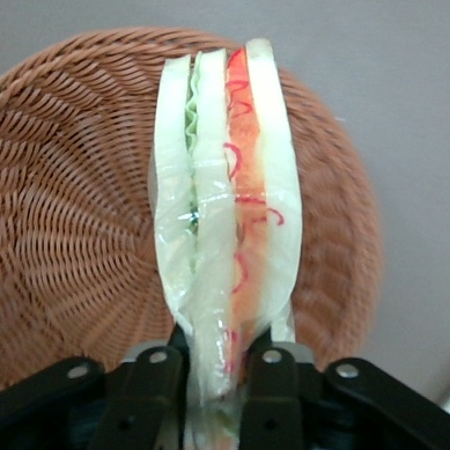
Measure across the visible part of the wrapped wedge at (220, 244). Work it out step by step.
Physical span ≈ 4.4 cm
Endpoints: (155, 244), (301, 244)
Apparent span = 301 - 155 = 146 px
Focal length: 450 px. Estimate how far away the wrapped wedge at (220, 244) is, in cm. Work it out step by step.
Depth = focal length × physical span / apparent span = 450 × 4.4 / 146 = 13.6 cm
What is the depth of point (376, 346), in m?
0.362
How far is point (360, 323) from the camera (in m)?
0.295
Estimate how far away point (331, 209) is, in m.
0.306
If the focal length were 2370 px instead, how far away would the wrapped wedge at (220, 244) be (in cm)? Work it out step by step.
Depth = focal length × physical span / apparent span = 2370 × 4.4 / 146 = 71.4 cm
